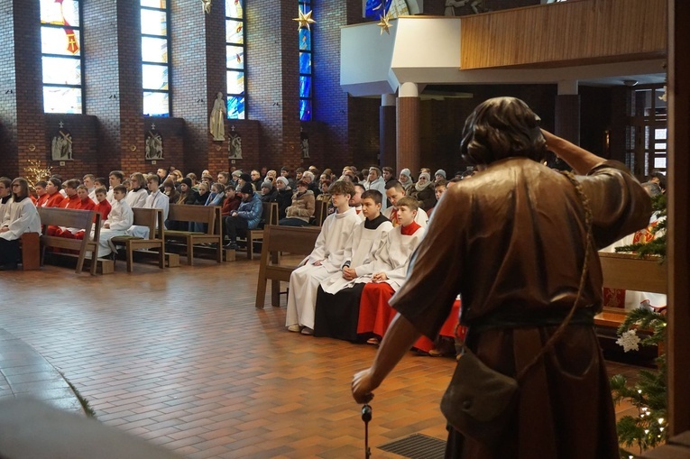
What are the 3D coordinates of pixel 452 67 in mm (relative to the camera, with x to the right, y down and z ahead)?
(2321, -3511, 18062)

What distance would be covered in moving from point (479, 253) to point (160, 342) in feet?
19.1

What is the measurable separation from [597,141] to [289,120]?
30.3ft

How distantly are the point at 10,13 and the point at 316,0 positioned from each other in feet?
33.6

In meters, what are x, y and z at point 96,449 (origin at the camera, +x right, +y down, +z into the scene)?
(-0.29, 0.26, 0.99)

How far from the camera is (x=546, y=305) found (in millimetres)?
2223

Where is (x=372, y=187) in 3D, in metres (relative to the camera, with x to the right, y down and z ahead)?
(0.55, -0.84, 16.58)

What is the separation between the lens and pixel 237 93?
2598cm

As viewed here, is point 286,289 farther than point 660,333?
Yes

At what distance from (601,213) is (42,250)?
40.9 feet

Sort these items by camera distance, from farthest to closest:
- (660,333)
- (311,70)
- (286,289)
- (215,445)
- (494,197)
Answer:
1. (311,70)
2. (286,289)
3. (215,445)
4. (660,333)
5. (494,197)

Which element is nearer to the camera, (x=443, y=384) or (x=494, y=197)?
(x=494, y=197)

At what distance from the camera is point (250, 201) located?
14570 mm

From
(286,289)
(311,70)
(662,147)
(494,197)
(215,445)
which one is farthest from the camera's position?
(311,70)

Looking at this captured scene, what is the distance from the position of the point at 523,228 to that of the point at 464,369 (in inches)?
16.1

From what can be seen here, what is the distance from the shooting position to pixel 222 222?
595 inches

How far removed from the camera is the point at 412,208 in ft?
25.3

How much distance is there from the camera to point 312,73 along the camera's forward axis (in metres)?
27.2

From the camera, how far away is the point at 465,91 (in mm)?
26047

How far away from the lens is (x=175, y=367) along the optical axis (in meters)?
6.66

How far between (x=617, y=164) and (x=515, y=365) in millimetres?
736

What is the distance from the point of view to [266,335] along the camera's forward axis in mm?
7910

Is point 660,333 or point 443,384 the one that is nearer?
point 660,333
